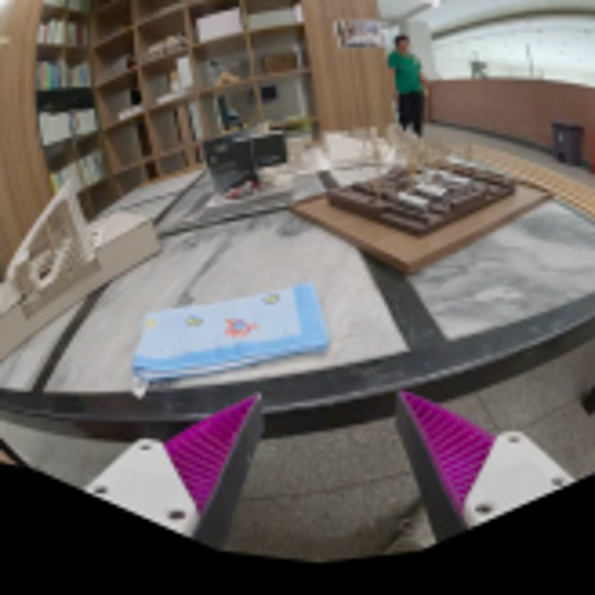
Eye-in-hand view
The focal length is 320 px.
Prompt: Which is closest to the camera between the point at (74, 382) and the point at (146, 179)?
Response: the point at (74, 382)

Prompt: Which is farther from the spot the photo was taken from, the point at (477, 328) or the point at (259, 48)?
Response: the point at (259, 48)

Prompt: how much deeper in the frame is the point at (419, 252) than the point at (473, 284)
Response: about 8.8 cm

